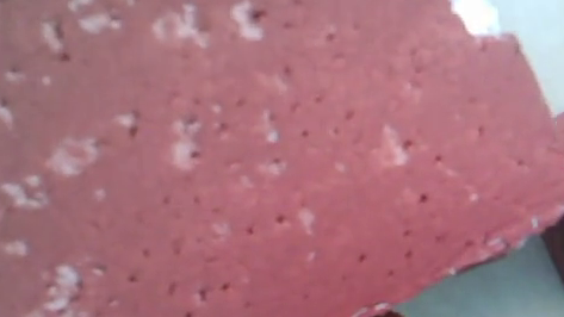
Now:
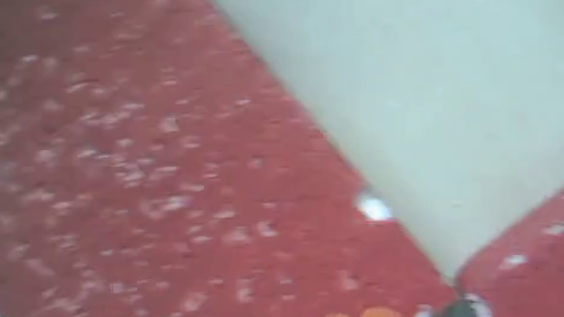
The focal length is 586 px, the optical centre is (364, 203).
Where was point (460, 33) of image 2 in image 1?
out of view
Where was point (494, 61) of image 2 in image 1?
out of view
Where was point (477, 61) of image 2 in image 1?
out of view
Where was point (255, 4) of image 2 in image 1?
out of view
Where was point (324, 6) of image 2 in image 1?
out of view
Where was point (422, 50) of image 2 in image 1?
out of view
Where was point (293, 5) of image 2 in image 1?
out of view
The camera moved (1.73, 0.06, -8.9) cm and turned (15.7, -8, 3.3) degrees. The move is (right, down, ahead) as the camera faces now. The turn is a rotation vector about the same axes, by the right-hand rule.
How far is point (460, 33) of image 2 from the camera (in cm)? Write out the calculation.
In image 1: out of view, so can't triangulate
Estimated depth ≈ 22.3 cm
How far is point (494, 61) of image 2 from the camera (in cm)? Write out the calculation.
In image 1: out of view, so can't triangulate
Estimated depth ≈ 22.3 cm
